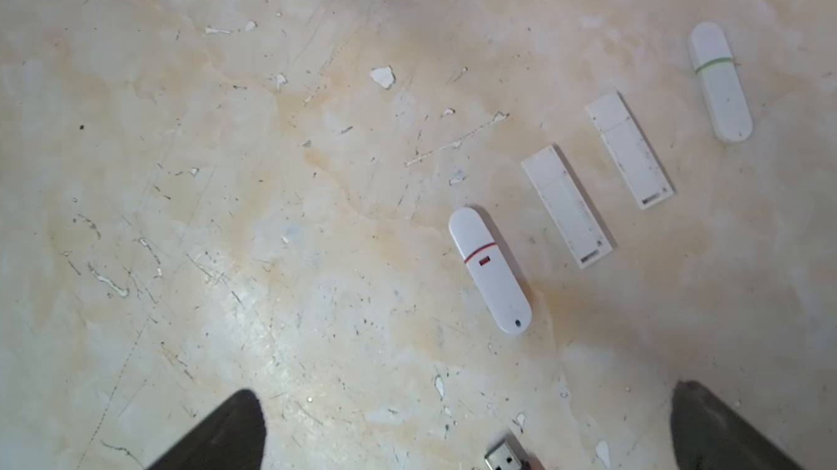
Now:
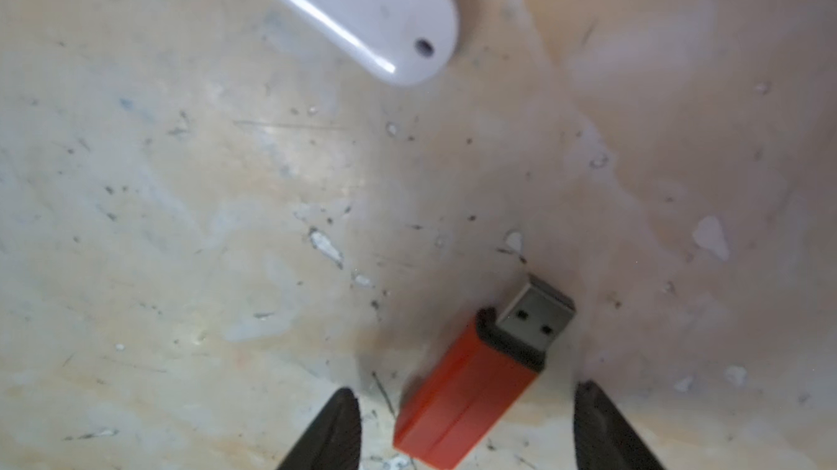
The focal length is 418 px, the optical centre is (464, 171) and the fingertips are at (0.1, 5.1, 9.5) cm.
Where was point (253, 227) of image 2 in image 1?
[413, 364]
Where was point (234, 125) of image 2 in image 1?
[431, 318]
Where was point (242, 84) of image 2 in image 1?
[443, 305]
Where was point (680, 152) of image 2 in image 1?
[596, 404]
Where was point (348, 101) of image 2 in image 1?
[478, 328]
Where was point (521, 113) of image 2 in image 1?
[540, 361]
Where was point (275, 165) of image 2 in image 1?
[438, 340]
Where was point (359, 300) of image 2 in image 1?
[440, 421]
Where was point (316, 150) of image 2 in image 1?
[457, 341]
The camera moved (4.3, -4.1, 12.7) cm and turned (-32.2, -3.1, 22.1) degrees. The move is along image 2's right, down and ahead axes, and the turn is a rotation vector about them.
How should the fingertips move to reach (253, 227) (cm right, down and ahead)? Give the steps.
Match in image 1: (413, 364)
Lens distortion: small
Corrected for the turn = (413, 364) rotated by (32.2, 3.1, -22.1) degrees = (465, 122)
Disparity in x = 465 - 253 = 212 px
Pixels from centre = 465 - 464 = 1 px
Depth = (focal length * move right - pixels from centre * move ahead) / disparity = (418 * 4.3 - 1 * 12.7) / 212 = (1797.4 - 12.7) / 212 = 1784.7 / 212 = 8.4 cm
Right of the camera = (x - centre x) * depth / focal length = (253 - 464) * 8.4 / 418 = -4.2 cm
Down from the camera = (y - centre y) * depth / focal length = (227 - 171) * 8.4 / 418 = 1.1 cm
From the fingertips = (right, down, depth) - fingertips = (-4.2, 1.1, 8.4) - (0.1, 5.1, 9.5) = (-4.3, -4.0, -1.1) cm
Between the fingers? no
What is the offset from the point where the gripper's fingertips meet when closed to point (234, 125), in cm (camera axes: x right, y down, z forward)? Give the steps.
Match in image 1: (431, 318)
Lens distortion: small
Corrected for the turn = (431, 318) rotated by (32.2, 3.1, -22.1) degrees = (465, 79)
Disparity in x = 465 - 234 = 231 px
Pixels from centre = 465 - 464 = 1 px
Depth = (focal length * move right - pixels from centre * move ahead) / disparity = (418 * 4.3 - 1 * 12.7) / 231 = (1797.4 - 12.7) / 231 = 1784.7 / 231 = 7.7 cm
Right of the camera = (x - centre x) * depth / focal length = (234 - 464) * 7.7 / 418 = -4.2 cm
Down from the camera = (y - centre y) * depth / focal length = (125 - 171) * 7.7 / 418 = -0.8 cm
From the fingertips = (right, down, depth) - fingertips = (-4.2, -0.8, 7.7) - (0.1, 5.1, 9.5) = (-4.3, -5.9, -1.8) cm
Between the fingers? no
